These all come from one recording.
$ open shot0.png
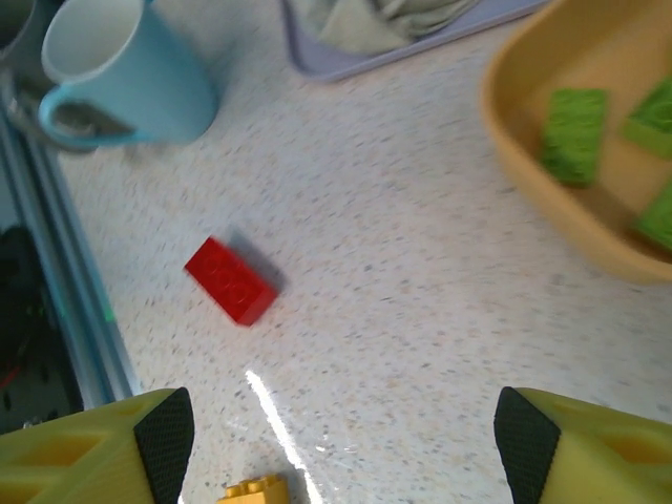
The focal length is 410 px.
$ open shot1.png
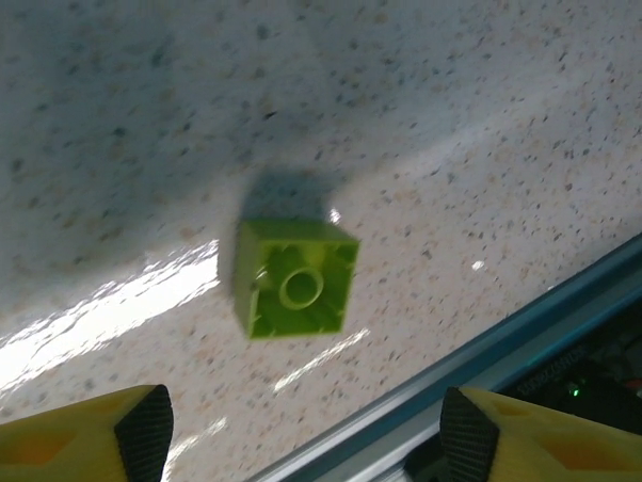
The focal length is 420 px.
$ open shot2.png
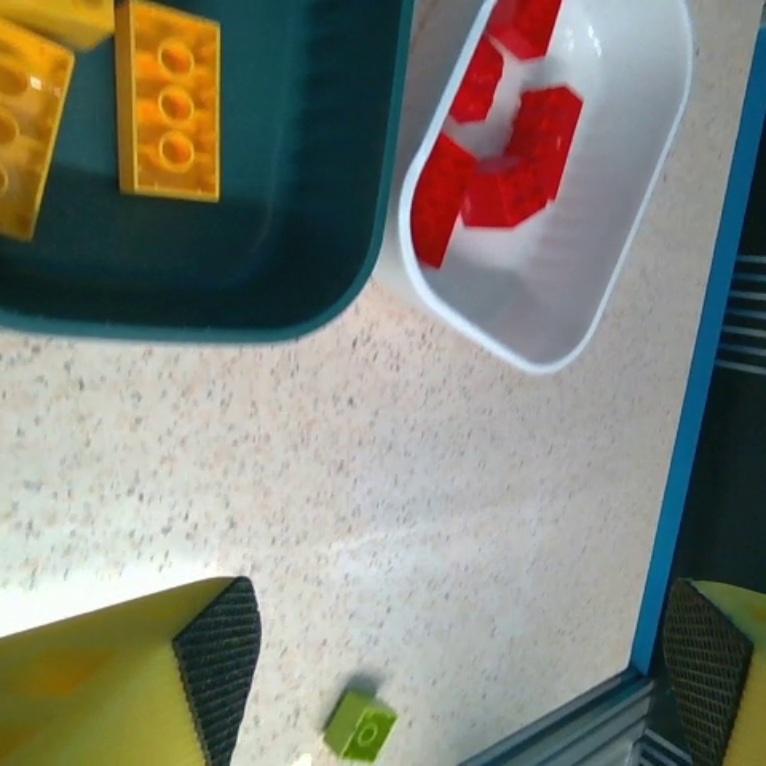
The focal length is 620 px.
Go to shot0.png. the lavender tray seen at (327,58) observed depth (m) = 0.33
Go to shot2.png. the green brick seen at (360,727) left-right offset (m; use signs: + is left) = +0.06
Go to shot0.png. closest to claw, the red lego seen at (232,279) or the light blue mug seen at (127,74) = red lego
